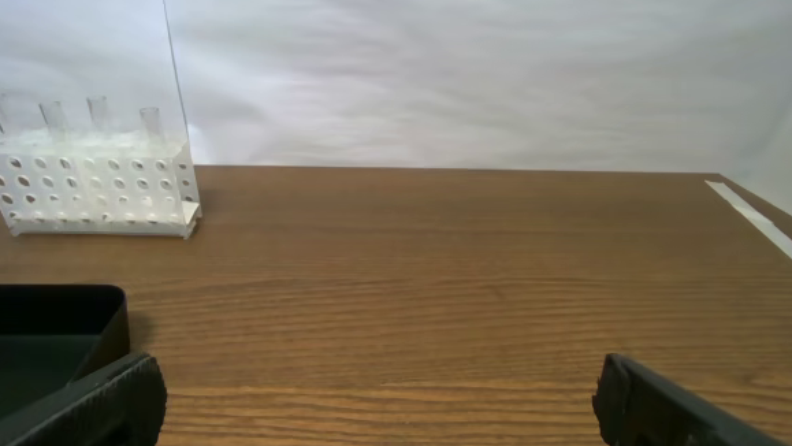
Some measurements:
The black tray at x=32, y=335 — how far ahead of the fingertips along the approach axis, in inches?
6 in
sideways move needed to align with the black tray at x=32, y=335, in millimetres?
267 mm to the left
